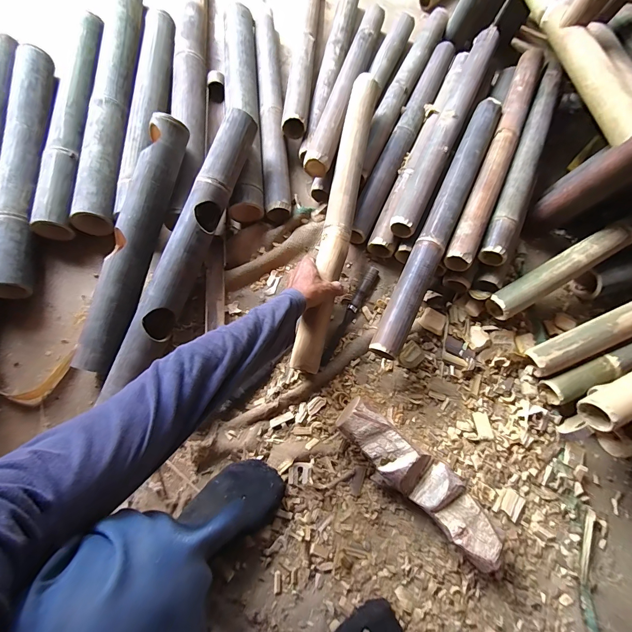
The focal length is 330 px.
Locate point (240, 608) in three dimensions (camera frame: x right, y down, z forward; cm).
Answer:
(-11.8, 46.1, 51.5)

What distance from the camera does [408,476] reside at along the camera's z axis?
1.787ft

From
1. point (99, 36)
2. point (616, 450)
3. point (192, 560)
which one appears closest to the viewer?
point (192, 560)

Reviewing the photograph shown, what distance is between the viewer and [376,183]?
729mm

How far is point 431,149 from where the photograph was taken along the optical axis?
699 millimetres

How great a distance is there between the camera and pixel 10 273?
600mm

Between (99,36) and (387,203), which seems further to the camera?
(99,36)

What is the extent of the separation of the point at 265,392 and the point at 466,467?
1.294 ft

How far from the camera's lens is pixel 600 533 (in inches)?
22.93

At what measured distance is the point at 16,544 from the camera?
0.541ft

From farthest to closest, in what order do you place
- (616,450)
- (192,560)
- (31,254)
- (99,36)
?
(99,36) > (31,254) > (616,450) > (192,560)

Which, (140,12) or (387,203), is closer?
(387,203)

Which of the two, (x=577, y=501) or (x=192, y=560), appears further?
(x=577, y=501)

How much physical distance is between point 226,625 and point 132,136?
93.2 cm

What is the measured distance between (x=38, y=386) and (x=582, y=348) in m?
1.002

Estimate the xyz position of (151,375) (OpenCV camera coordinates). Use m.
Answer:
(-0.170, 0.062, 0.340)

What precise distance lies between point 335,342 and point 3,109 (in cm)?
86.8

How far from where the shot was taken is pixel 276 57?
882mm

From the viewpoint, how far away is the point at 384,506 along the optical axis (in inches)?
22.63

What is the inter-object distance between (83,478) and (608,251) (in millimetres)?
888

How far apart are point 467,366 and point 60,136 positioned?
3.188 ft

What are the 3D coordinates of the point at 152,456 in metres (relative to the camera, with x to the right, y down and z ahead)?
(-0.144, 0.123, 0.287)

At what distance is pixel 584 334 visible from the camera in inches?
24.12
